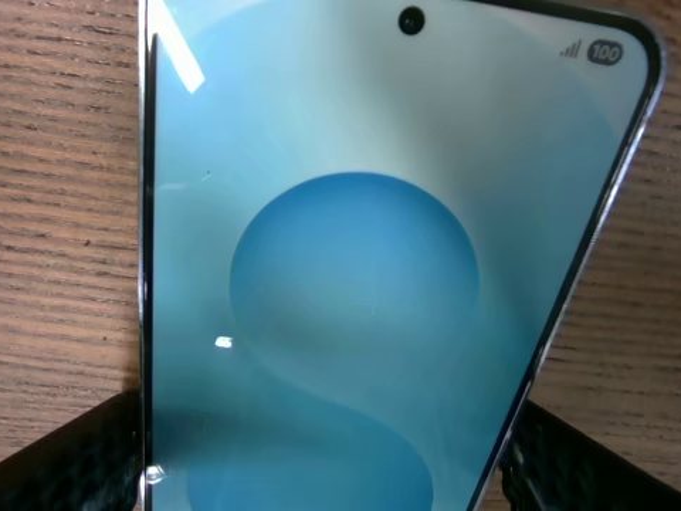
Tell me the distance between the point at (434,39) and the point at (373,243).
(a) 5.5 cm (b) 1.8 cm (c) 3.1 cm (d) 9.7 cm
c
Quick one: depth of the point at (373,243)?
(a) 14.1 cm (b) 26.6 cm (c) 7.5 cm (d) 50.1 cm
c
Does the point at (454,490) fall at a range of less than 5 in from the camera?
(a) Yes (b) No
a
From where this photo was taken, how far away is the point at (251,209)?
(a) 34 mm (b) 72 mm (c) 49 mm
b
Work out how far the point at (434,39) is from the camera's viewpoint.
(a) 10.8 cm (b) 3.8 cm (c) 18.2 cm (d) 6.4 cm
d
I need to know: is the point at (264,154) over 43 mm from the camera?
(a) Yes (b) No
a
